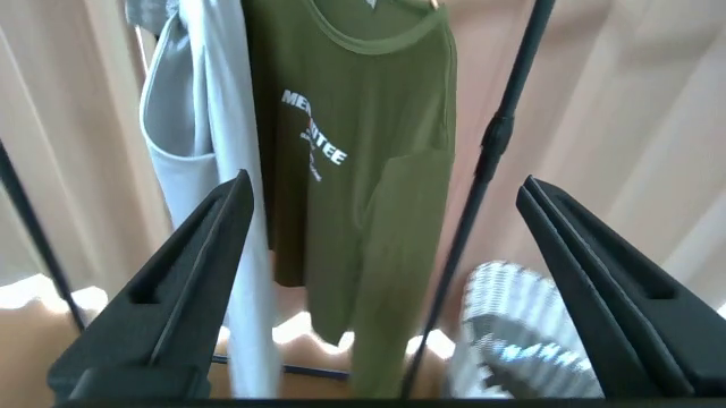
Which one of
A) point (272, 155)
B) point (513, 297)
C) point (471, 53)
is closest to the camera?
point (272, 155)

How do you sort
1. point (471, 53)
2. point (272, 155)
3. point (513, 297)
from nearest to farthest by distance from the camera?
point (272, 155) → point (471, 53) → point (513, 297)

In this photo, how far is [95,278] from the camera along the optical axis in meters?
0.978

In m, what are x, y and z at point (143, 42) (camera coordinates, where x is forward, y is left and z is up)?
(0.606, 0.365, 0.271)

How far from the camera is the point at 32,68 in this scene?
0.629 metres

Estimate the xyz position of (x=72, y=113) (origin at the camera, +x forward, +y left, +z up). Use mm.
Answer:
(657, 526, 165)

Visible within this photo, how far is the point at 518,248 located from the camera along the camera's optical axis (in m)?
0.806

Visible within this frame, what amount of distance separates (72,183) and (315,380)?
0.721m

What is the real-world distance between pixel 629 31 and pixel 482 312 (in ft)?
2.061

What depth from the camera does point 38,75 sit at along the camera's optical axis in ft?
2.079

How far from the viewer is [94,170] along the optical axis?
74.1 cm

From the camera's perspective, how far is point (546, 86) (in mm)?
674

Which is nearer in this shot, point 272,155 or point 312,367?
point 272,155

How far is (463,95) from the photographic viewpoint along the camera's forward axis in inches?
26.46

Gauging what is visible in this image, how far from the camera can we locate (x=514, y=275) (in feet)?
2.717

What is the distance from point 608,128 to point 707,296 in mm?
647

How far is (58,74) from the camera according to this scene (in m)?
0.606

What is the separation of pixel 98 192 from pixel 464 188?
0.792 metres

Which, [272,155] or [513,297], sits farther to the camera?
[513,297]

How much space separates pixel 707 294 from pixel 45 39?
5.153ft

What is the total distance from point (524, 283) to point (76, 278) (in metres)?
1.132

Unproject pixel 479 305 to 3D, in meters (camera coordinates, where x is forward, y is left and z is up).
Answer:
(0.862, -0.275, -0.236)
